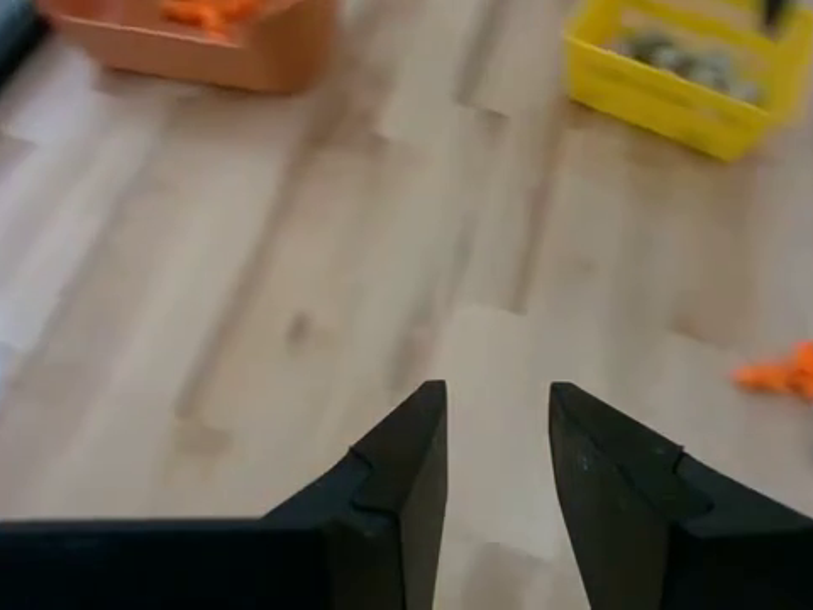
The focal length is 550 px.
Q: Should the end effector go left or right so it's aligned with the yellow bin located at (636,92)? Use a full sentence.
A: From the hand's current position, the yellow bin located at (636,92) is to the right.
Q: In the wrist camera's image, what's the vertical gap between the yellow bin located at (636,92) and the gripper's pointing direction? Use a full sentence.
A: According to the wrist camera, the yellow bin located at (636,92) sits relative to the claw's center line at 7 centimetres up.
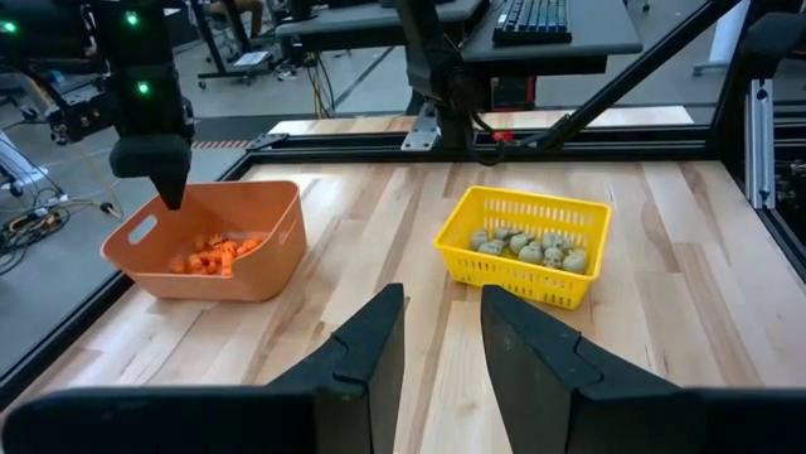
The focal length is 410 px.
Q: Should the end effector go left or right so it's aligned with the yellow bin located at (491,207)? Use a full sentence.
A: From the hand's current position, the yellow bin located at (491,207) is to the right.
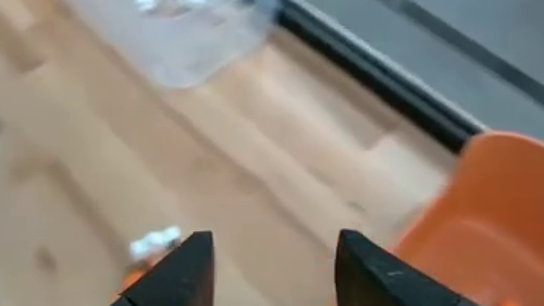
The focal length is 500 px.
Q: Should the end effector go left or right so it's aligned with the orange bin located at (534,238)? Use a full sentence.
A: From the hand's current position, the orange bin located at (534,238) is to the right.
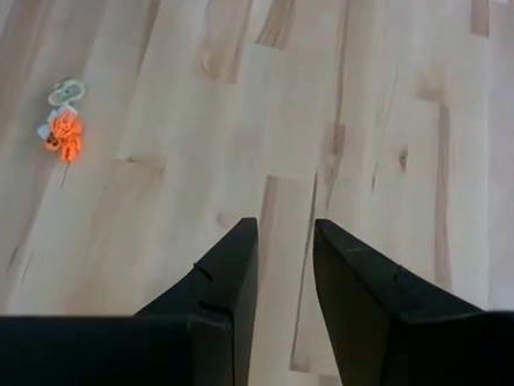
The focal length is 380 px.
Q: Should the end effector go left or right so it's aligned with the tiny orange skeleton trinket located at (61,131)? Use a full sentence.
A: From the hand's current position, the tiny orange skeleton trinket located at (61,131) is to the left.
